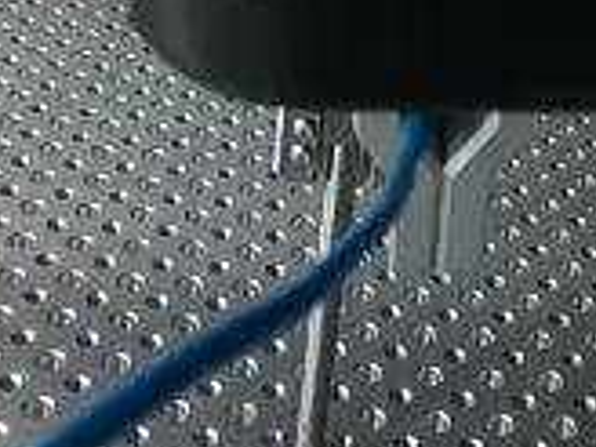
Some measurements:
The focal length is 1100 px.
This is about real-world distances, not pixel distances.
The straight-line distance between the point at 263,252 and the point at 561,390 is 11.7 cm.
A string stretched from the point at 245,187 to the point at 499,248 would measure 10.3 cm.
Of the two, the point at 190,139 and the point at 423,390, the farther is the point at 190,139.
The distance between the camera and the point at 550,397 comes out to 35.2 cm.
Behind the point at 561,390, at a greater camera distance, sits the point at 245,187, by 8.1 cm.
The estimated distance from the point at 423,390 to the point at 190,139 is 16.3 cm.
